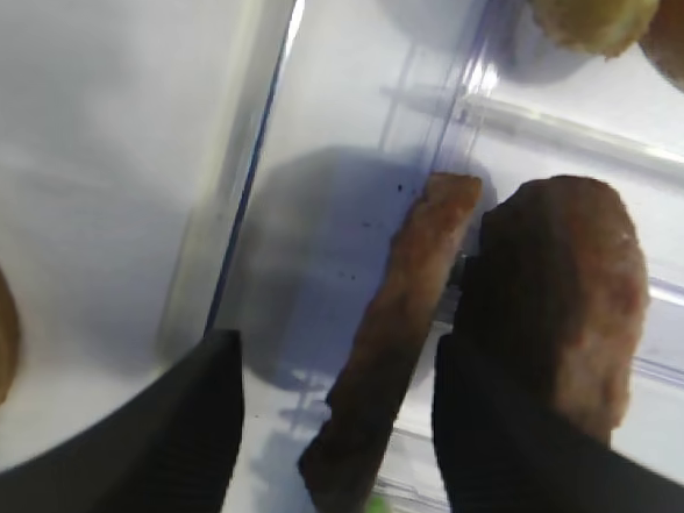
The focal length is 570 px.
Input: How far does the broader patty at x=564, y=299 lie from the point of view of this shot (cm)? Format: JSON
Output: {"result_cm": 11.4}
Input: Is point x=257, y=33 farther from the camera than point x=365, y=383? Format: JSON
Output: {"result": true}
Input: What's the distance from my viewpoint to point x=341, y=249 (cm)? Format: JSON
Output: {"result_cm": 20.0}
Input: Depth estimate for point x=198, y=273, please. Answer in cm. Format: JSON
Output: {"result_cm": 20.3}
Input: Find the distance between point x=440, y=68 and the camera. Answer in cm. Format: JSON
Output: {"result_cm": 18.3}
